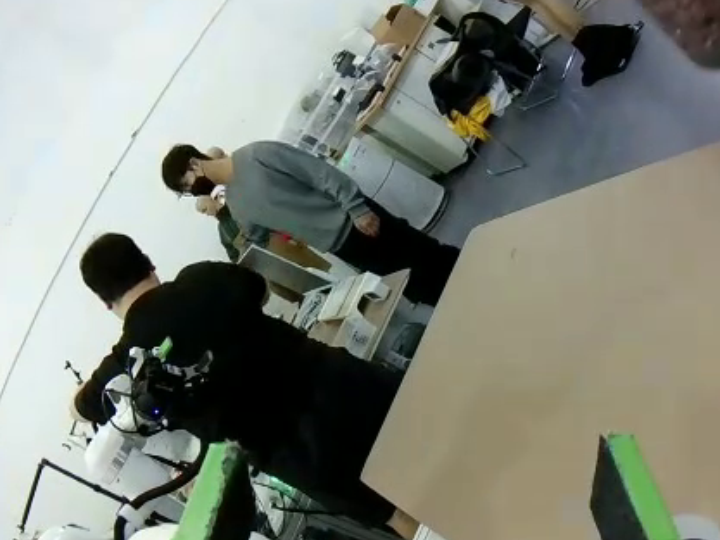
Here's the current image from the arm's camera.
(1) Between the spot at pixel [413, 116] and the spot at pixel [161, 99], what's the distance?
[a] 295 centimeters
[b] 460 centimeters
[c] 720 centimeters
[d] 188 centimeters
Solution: [d]
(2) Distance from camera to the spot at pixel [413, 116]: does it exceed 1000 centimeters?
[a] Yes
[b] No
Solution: [b]
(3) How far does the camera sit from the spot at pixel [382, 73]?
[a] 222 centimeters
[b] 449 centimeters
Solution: [b]
